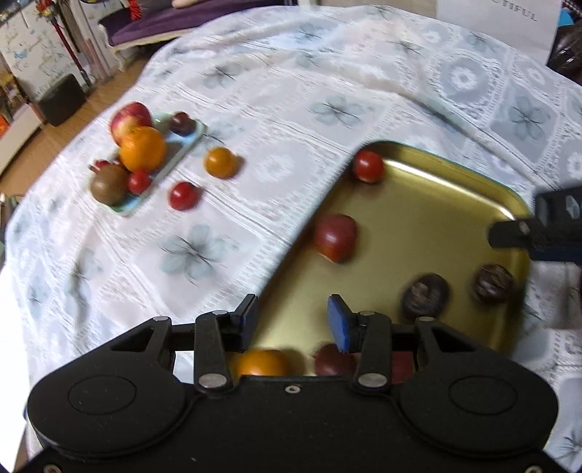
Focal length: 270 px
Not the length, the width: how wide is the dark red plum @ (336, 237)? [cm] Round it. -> Approximately 4 cm.
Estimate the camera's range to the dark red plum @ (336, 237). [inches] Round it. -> The camera is 9 in from the dark red plum @ (336, 237).
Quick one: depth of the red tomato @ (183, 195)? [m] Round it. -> Somewhere near 0.29 m.
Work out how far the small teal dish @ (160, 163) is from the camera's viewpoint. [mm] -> Maybe 353 mm.
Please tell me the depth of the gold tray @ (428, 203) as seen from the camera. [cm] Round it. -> It's about 26 cm away.
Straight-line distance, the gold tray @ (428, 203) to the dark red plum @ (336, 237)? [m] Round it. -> Somewhere around 0.12 m.
